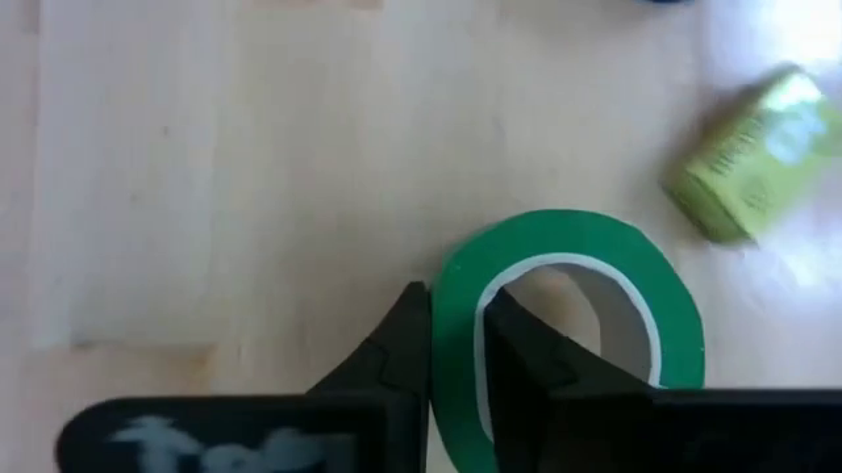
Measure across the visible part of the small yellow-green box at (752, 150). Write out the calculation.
Real span ~ 2.9 cm
Opposite edges: (726, 124), (799, 196)
Span in pixels = sqrt((799 - 726)**2 + (196 - 124)**2) = 103 px
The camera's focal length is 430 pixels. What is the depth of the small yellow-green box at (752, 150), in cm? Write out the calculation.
Distance = focal length * real span / span in pixels = 430 * 2.9 / 103 = 12.1 cm
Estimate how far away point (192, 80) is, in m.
0.115
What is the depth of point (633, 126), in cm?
13.4
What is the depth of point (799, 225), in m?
0.141
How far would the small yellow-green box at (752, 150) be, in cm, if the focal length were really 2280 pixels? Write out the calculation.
Distance = focal length * real span / span in pixels = 2280 * 2.9 / 103 = 64.2 cm
